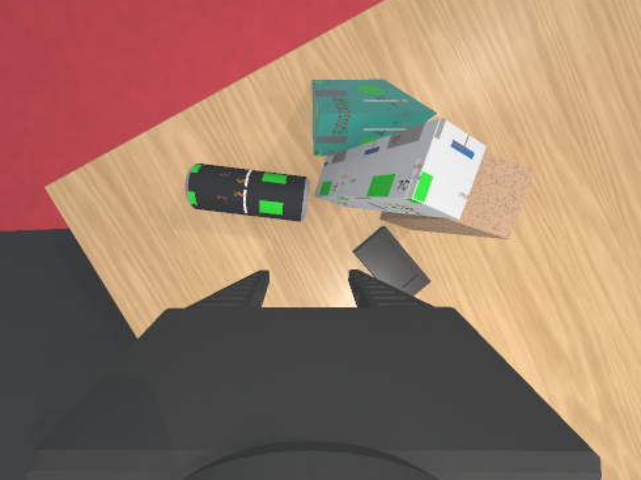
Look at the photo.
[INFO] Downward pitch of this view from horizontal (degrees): 83
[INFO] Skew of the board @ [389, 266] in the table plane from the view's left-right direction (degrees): 49
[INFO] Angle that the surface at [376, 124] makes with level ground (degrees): 90
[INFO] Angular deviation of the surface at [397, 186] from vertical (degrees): 19
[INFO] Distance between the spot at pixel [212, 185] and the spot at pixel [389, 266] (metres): 0.23
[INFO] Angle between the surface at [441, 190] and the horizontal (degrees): 19
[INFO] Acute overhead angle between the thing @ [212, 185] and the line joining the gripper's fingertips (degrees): 7
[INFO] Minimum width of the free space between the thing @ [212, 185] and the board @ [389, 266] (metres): 0.08
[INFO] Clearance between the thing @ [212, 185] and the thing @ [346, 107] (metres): 0.03
